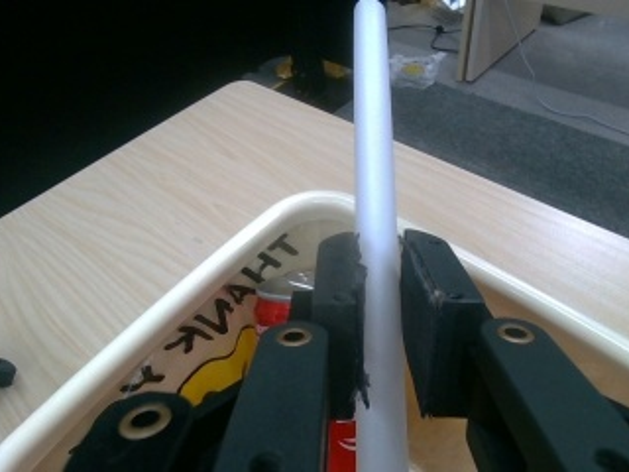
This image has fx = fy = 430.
### Say which is more distant from the camera: the white tube at <378, 197> or the surface at <610, 120>.
surface at <610, 120>

### The surface at <79, 349> — depth, in inches?
12.6

### What is the true 3D distance from the surface at <610, 120> to the white tube at <378, 197>, in inches?
65.2

### Find the difference in distance from the camera, the surface at <0, 111> versus the surface at <478, 408>. Answer in inches.
30.1

### Is the surface at <620, 50> more in the foreground than the surface at <494, 166>? Yes or no?
no

